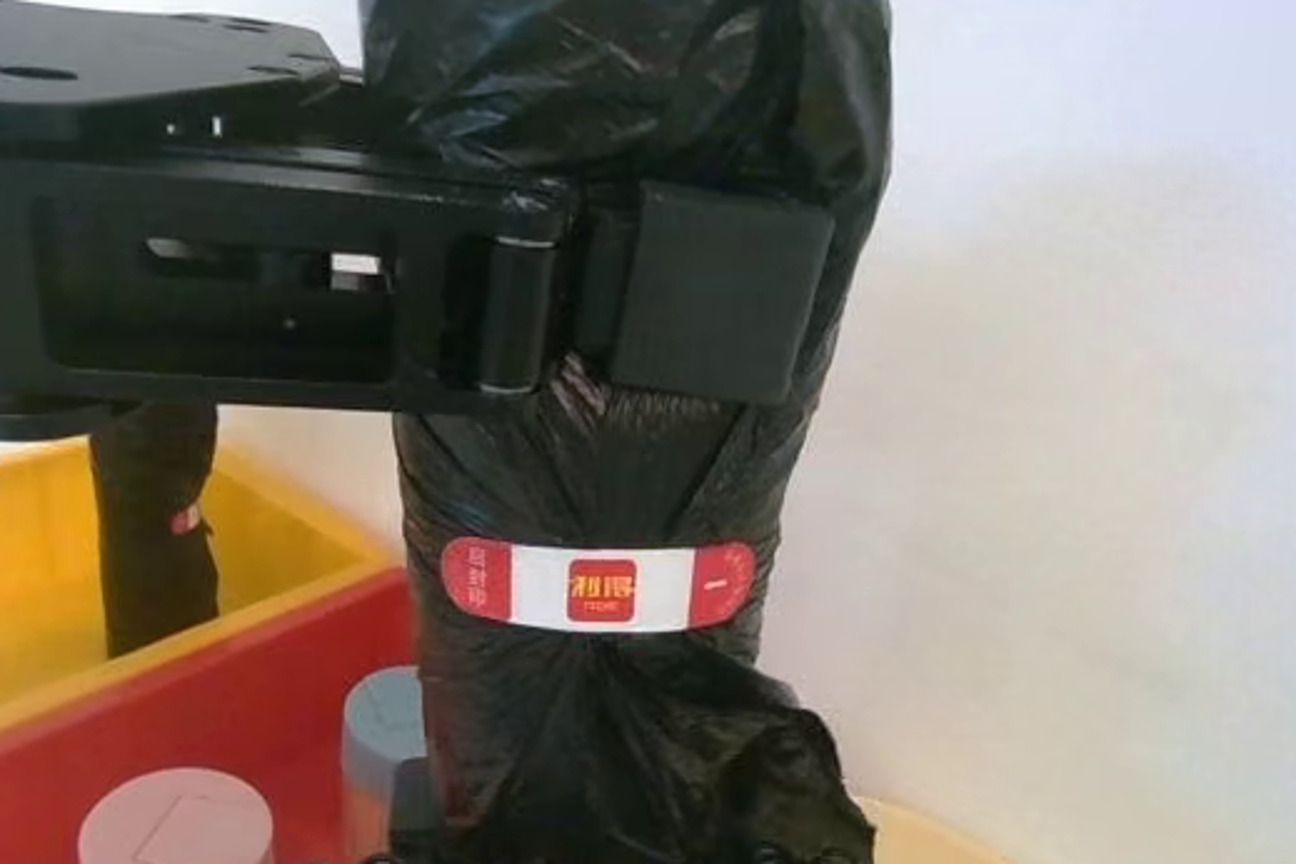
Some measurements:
Input: In three-dimensional space, how far apart are the small red-and-white label at (648,590) and the garbage bag at (590,752)? (in cm)
Output: Just about 2.5 cm.
Input: What's the physical length of the small red-and-white label at (648,590)? (in cm)
Output: Somewhere around 3.8 cm.
Input: I need to know which of the small red-and-white label at (648,590) and the pink-lidded jar at (176,845) is farther from the camera.
Output: It would be the pink-lidded jar.
